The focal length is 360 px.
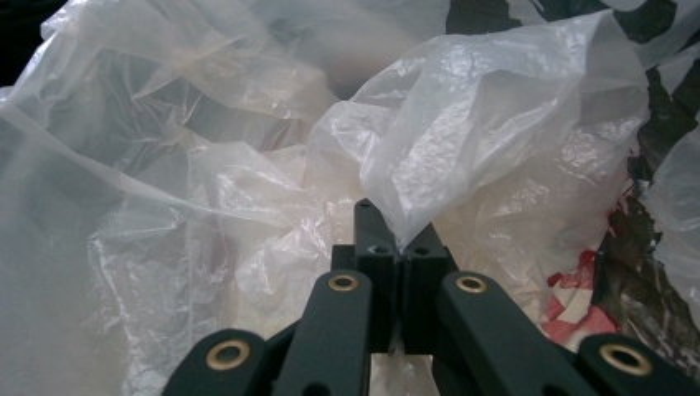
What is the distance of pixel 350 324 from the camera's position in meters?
0.062

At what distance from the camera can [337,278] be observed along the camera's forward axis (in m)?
0.075

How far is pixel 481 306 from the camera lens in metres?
0.067

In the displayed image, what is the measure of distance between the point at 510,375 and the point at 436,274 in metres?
0.031

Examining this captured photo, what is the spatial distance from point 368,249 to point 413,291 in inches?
0.53

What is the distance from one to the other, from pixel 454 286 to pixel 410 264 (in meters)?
0.011

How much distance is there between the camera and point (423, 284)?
0.263 feet

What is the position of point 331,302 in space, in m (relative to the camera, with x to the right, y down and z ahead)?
(-0.003, 0.020, 0.068)

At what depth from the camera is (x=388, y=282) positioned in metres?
0.082

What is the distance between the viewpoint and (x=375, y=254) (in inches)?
3.18

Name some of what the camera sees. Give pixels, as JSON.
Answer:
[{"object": "crumpled plastic bag", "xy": [463, 155]}]

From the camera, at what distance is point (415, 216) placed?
0.091 metres

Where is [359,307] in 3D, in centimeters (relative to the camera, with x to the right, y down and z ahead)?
(0.2, 2.0, 6.6)

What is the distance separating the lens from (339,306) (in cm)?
6.7
